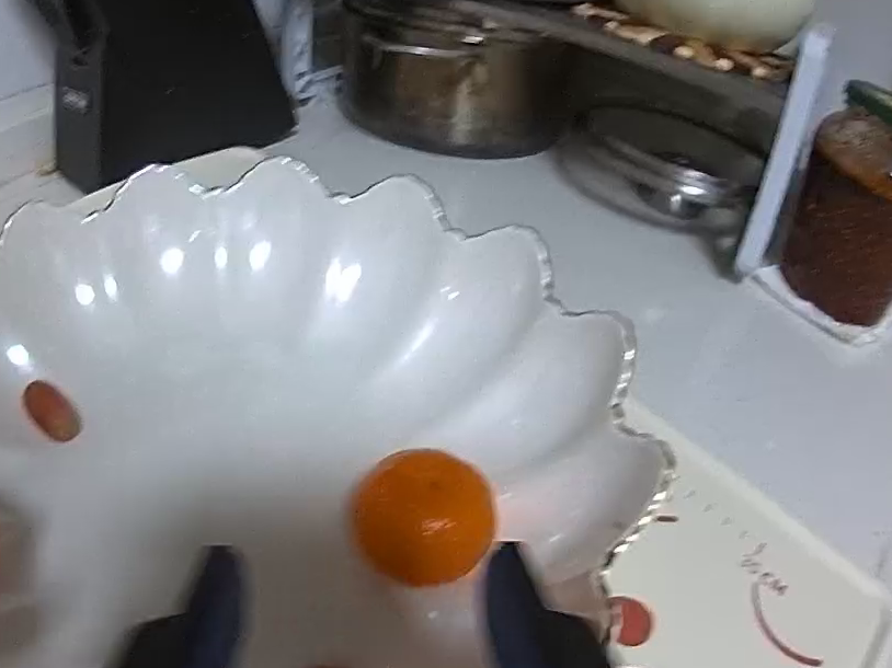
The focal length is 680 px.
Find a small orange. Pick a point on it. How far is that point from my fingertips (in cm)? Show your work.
Where the fingertips would meet: at (367, 569), depth: about 12.9 cm
Small orange: at (421, 511), depth: about 20.2 cm
Ahead = object depth - fingertip depth = 20.2 - 12.9 = 7.3 cm
Right of the fingertips: about 1.7 cm
Down from the fingertips: about 0.3 cm
Distance = sqrt(ahead^2 + right^2 + down^2) = sqrt(7.3^2 + 1.7^2 + 0.3^2) = 7.5 cm
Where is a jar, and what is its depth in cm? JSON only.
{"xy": [878, 191], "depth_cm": 30.0}
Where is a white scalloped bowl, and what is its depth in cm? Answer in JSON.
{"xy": [244, 344], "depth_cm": 30.4}
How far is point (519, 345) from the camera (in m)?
0.261
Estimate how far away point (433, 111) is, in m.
0.474
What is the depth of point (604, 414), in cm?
21.4
